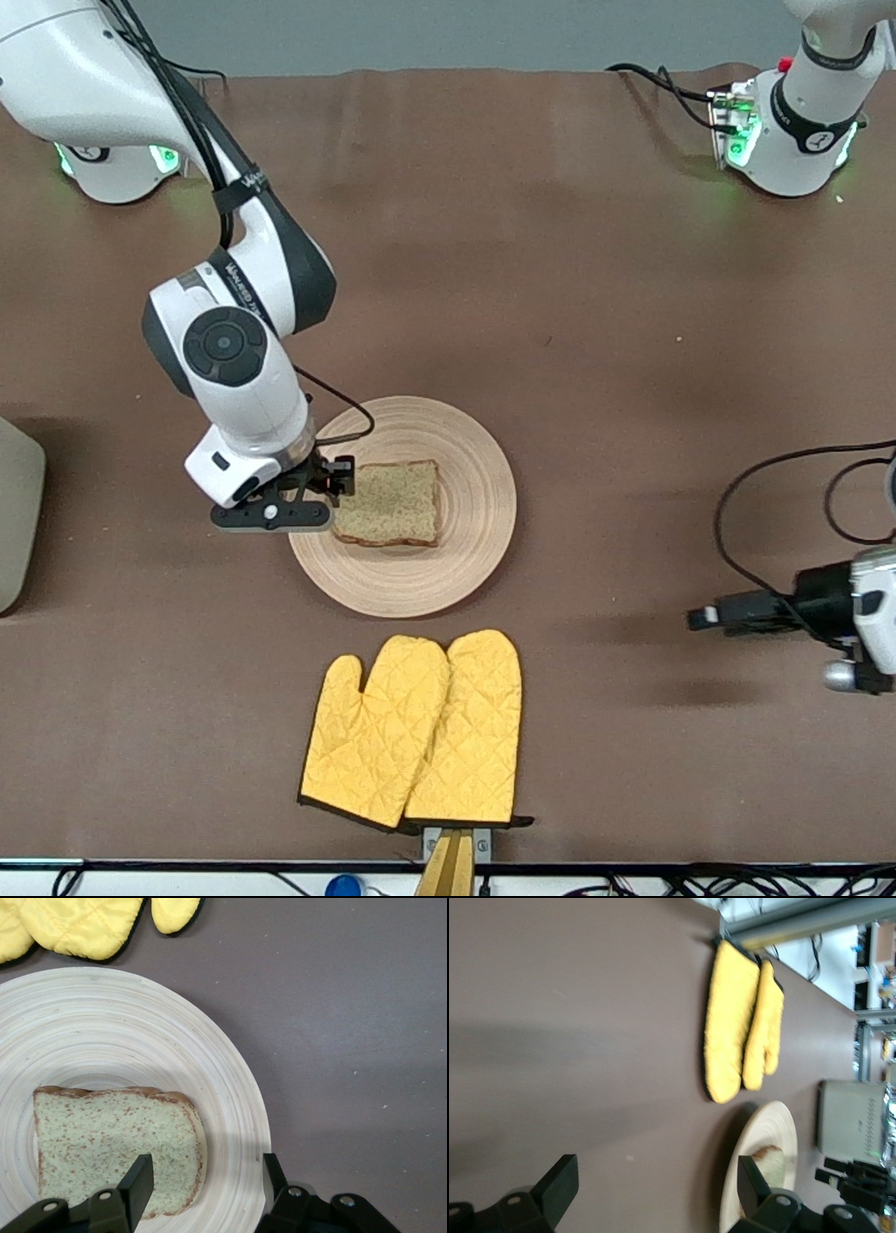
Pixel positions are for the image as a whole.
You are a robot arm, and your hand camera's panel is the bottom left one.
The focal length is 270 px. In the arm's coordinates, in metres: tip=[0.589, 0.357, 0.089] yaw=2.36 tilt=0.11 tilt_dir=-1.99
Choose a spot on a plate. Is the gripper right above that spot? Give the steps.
Plate: at (125, 1037)
Going straight down, the gripper lands at: (215, 1136)
Gap right in the picture ≈ -0.075 m
Gap up in the picture ≈ 0.085 m
Picture right, in the arm's axes = (cos(yaw), sin(yaw)) = (cos(2.36), sin(2.36)) = (-0.710, 0.704)
Picture up, in the arm's axes = (-sin(yaw), cos(yaw)) = (-0.704, -0.710)
Move = gap right * picture right + gap up * picture up = -0.075 * (-0.710, 0.704) + 0.085 * (-0.704, -0.710) = (-0.007, -0.113) m
Goal = tip + move = (0.589, 0.357) + (-0.007, -0.113) = (0.582, 0.244) m
Distance to move = sqrt((-0.007)^2 + (-0.113)^2) = 0.113 m
Lined up (within 0.02 m)? 0.113 >= 0.02, so no
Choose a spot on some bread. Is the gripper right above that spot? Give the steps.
Bread: at (104, 1142)
Going straight down, the gripper lands at: (215, 1136)
Gap right in the picture ≈ -0.093 m
Gap up in the picture ≈ -0.003 m
Picture right, in the arm's axes = (cos(yaw), sin(yaw)) = (cos(2.36), sin(2.36)) = (-0.710, 0.704)
Picture up, in the arm's axes = (-sin(yaw), cos(yaw)) = (-0.704, -0.710)
Move = gap right * picture right + gap up * picture up = -0.093 * (-0.710, 0.704) + (-0.003) * (-0.704, -0.710) = (0.068, -0.063) m
Goal = tip + move = (0.589, 0.357) + (0.068, -0.063) = (0.657, 0.294) m
Distance to move = sqrt(0.068^2 + (-0.063)^2) = 0.093 m
Lined up (within 0.02 m)? 0.093 >= 0.02, so no
